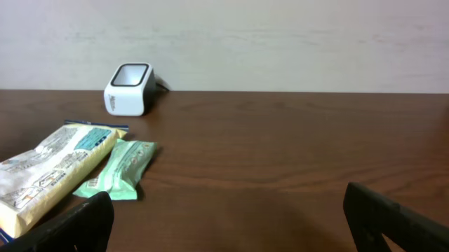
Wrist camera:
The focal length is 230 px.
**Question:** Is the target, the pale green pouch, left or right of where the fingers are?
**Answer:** left

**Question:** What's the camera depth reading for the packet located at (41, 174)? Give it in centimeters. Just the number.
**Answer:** 28.9

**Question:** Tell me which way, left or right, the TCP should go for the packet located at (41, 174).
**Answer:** left

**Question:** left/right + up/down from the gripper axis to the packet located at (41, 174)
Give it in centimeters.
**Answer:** left by 23.4, then down by 10.7

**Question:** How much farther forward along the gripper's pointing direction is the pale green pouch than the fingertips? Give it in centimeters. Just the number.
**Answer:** 15.9

